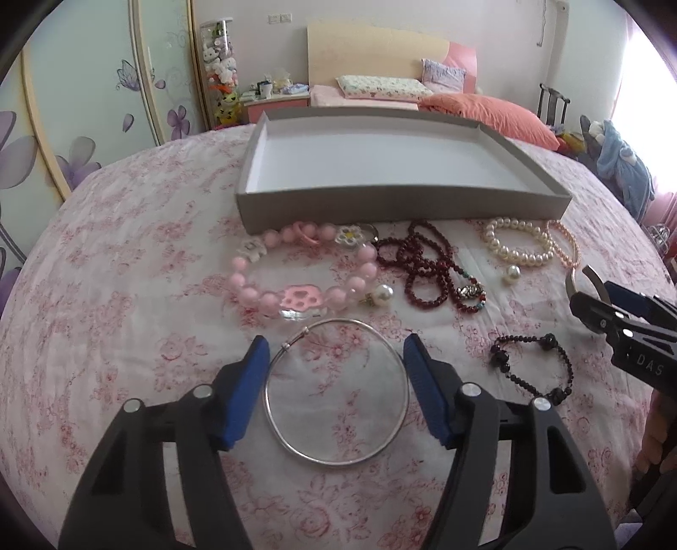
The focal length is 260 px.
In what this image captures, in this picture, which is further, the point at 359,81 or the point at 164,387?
the point at 359,81

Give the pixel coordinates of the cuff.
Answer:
(571, 283)

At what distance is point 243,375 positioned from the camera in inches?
3.37

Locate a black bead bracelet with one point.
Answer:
[567, 368]

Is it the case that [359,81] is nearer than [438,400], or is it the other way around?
[438,400]

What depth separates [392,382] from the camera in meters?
0.12

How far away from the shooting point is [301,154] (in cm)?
25.8

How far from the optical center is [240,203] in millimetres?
157

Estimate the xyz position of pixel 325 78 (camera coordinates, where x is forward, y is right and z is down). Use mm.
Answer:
(1599, -94, -1546)

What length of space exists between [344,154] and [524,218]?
7.82 inches

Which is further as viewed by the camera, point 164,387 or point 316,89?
point 316,89

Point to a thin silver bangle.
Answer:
(267, 398)

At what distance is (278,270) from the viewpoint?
160 millimetres

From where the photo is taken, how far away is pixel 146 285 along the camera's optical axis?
149 millimetres

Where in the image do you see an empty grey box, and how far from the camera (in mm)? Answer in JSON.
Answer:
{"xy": [402, 207], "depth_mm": 179}

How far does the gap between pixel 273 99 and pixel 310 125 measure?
1.62 m

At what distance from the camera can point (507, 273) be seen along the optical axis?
154 mm

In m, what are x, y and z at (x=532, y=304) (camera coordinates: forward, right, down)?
(0.146, 0.138, 0.020)

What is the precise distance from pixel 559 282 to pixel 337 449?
0.681 ft

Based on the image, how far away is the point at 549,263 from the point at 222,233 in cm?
27.3

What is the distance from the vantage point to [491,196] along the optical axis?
17.6 centimetres

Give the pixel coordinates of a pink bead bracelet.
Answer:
(363, 262)
